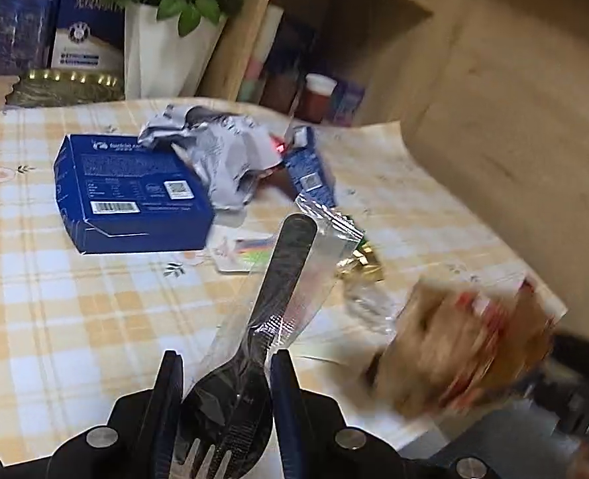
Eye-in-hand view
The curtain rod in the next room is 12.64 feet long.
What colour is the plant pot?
The plant pot is white.
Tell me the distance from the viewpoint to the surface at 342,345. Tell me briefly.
Somewhere near 34.4 cm.
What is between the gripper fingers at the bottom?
It is a dark piece of cutlery in a clear plastic wrapper.
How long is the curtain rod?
The curtain rod is 12.64 feet long.
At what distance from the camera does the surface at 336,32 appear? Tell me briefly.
100.8 cm from the camera.
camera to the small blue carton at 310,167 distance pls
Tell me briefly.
46.7 cm, roughly.
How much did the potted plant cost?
I can't tell the plant's price from the photo.
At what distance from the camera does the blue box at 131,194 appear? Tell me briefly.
32.6 cm or so.
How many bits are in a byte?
Eight bits
